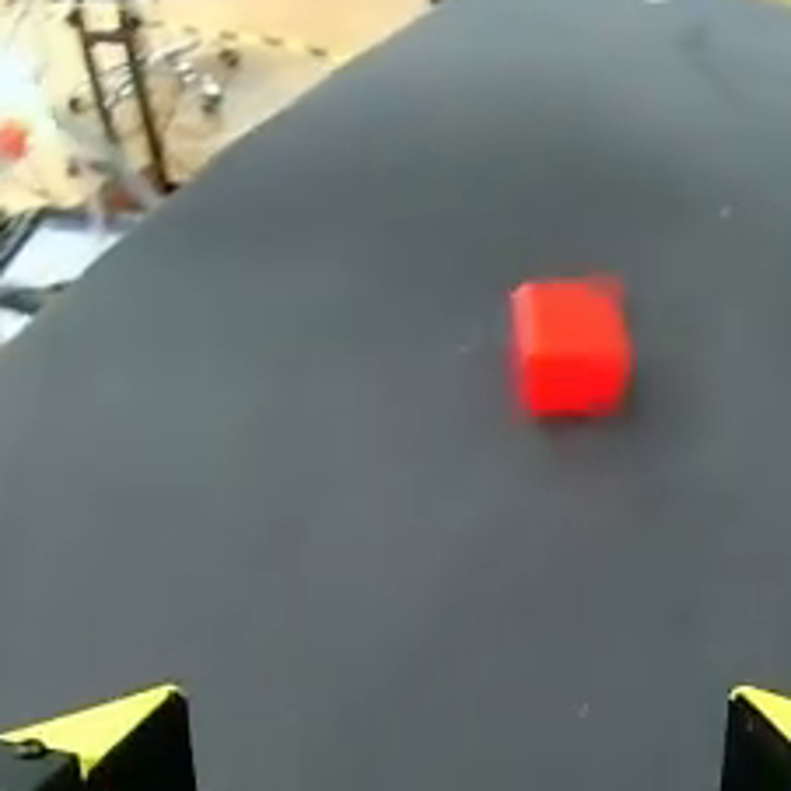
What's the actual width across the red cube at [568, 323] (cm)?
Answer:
roughly 3.5 cm
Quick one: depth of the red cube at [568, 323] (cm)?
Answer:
roughly 22.5 cm
